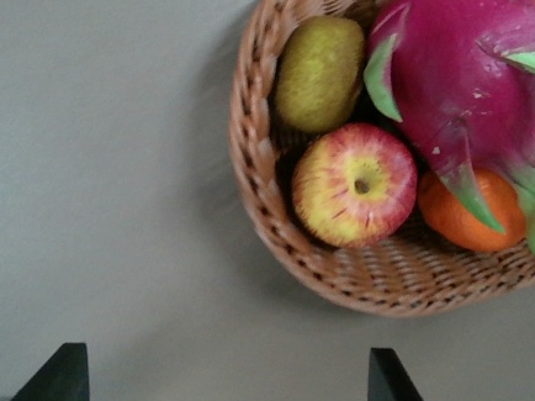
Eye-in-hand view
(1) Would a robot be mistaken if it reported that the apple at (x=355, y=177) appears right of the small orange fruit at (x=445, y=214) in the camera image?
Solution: yes
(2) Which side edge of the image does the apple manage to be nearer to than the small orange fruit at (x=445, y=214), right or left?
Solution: left
